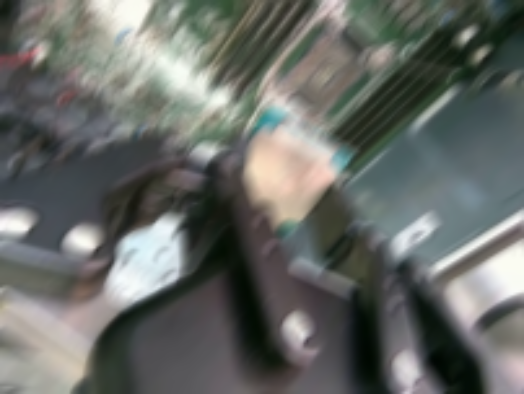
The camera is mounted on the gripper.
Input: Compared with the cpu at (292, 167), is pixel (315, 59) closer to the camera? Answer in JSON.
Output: {"answer": false}
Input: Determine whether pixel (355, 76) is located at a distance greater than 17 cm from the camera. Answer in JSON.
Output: {"answer": true}
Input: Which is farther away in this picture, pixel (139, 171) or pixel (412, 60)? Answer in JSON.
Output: {"answer": "pixel (412, 60)"}
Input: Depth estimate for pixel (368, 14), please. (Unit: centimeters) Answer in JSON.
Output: {"answer_cm": 24.5}
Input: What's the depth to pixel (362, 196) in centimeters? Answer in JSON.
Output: {"answer_cm": 29.9}
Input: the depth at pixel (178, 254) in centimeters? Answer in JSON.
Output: {"answer_cm": 28.0}
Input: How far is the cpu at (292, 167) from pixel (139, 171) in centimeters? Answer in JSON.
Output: {"answer_cm": 7.3}
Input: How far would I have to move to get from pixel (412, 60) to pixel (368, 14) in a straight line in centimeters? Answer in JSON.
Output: {"answer_cm": 5.3}
